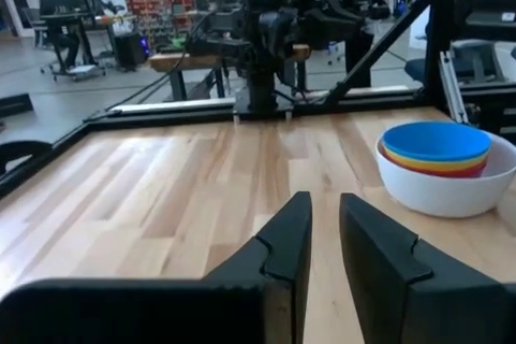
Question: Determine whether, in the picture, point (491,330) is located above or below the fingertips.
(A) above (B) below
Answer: B

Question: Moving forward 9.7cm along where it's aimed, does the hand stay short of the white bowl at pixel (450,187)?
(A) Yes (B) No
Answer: A

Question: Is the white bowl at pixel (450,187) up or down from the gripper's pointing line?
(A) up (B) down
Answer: B

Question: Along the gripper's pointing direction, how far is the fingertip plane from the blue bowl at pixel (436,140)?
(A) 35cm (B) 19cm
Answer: A

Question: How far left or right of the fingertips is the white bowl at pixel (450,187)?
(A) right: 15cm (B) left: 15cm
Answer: A

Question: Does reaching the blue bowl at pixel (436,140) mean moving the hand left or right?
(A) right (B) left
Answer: A

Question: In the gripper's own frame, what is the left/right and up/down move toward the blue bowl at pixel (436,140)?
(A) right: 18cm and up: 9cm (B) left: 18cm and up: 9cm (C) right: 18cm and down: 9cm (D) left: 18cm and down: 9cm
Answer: C

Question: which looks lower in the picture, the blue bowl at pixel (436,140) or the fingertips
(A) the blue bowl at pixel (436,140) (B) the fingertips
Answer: B

